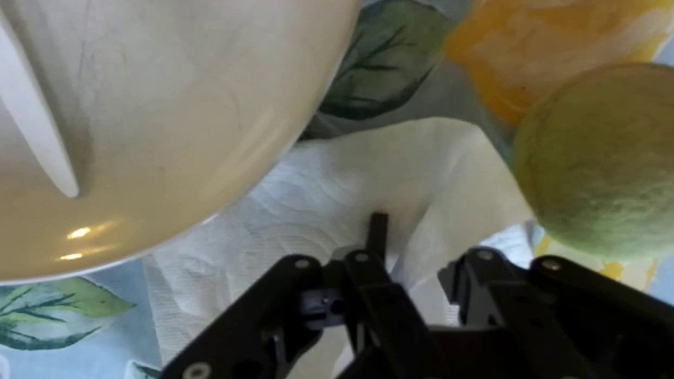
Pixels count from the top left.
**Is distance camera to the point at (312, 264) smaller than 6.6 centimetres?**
No.

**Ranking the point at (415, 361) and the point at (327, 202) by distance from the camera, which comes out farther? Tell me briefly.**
I'd go with the point at (327, 202).

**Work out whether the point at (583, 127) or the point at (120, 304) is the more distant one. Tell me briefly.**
I'd go with the point at (120, 304).

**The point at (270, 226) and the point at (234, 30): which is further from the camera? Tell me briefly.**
The point at (270, 226) is the farther one.

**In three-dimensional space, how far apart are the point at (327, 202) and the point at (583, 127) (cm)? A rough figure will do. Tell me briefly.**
My estimate is 9 centimetres.

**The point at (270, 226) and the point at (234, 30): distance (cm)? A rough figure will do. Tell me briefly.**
About 7 centimetres.

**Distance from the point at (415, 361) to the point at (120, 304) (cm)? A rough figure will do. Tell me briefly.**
It comes to 14 centimetres.

